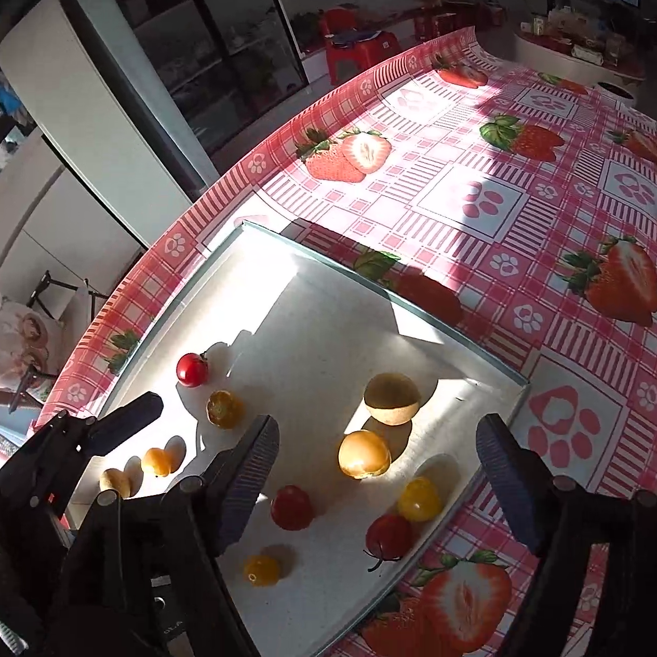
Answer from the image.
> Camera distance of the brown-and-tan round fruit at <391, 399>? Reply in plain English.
The brown-and-tan round fruit at <391, 399> has a depth from the camera of 15.1 centimetres.
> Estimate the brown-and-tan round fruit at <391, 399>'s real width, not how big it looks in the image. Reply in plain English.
The estimated width of the brown-and-tan round fruit at <391, 399> is 2.7 centimetres.
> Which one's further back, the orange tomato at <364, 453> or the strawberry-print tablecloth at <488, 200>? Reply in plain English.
Of the orange tomato at <364, 453> and the strawberry-print tablecloth at <488, 200>, the one with the larger depth is the strawberry-print tablecloth.
